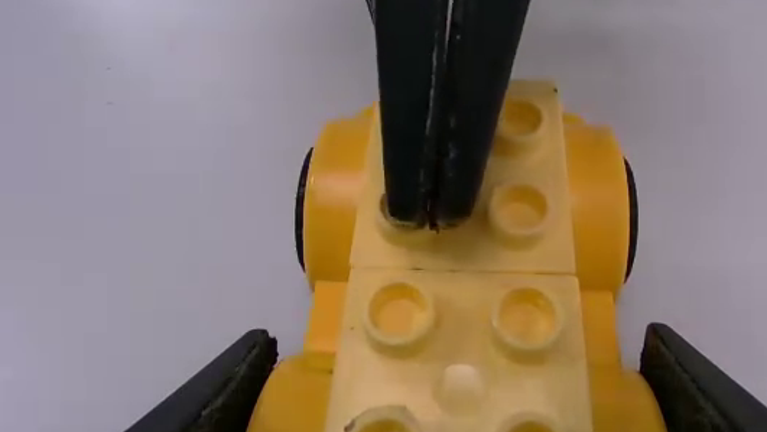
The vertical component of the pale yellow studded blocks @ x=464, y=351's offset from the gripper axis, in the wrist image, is 24 mm up.
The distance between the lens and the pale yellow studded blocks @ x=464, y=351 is 65 mm.
